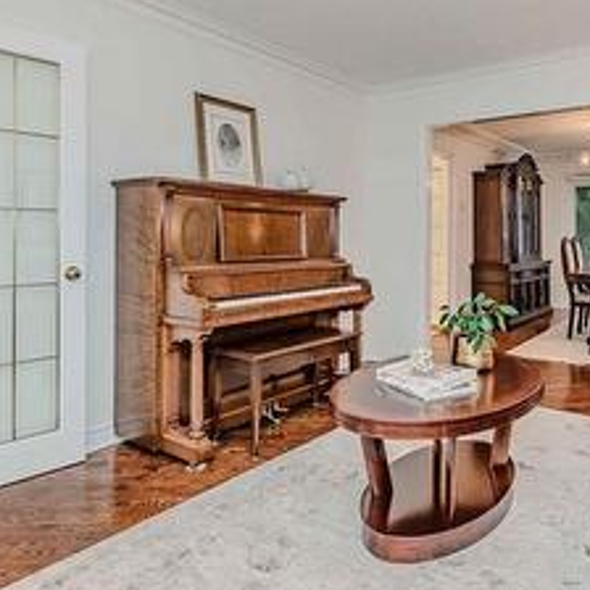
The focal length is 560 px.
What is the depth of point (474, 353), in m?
2.41
